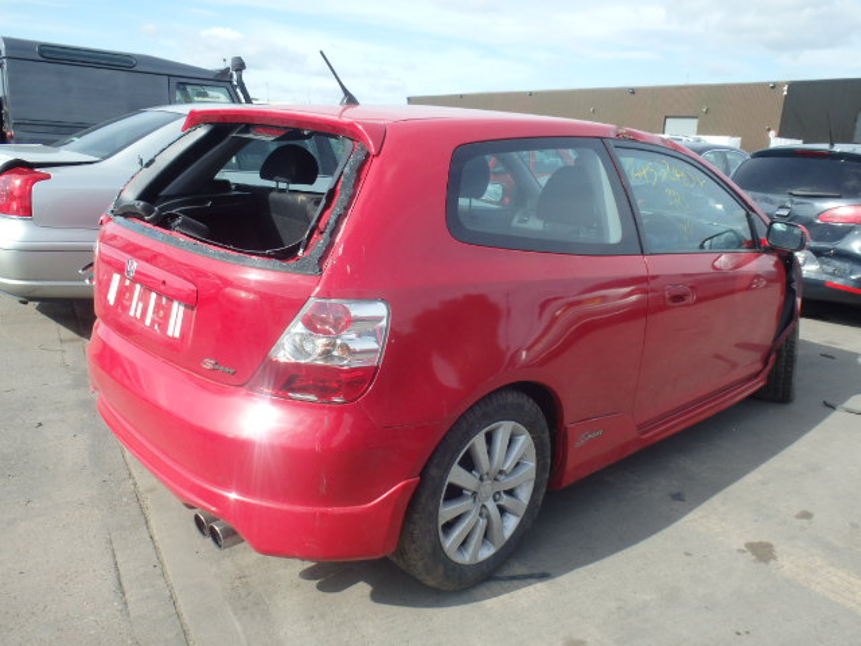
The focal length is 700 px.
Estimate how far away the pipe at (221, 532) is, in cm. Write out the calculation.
Opposite edges: (194, 512), (235, 545)
Actual size ~ 14.7 cm
Apparent size = sqrt((235 - 194)**2 + (545 - 512)**2) = 53 px
Distance from the camera = focal length * actual size / apparent size = 700 * 14.7 / 53 = 194.2 cm
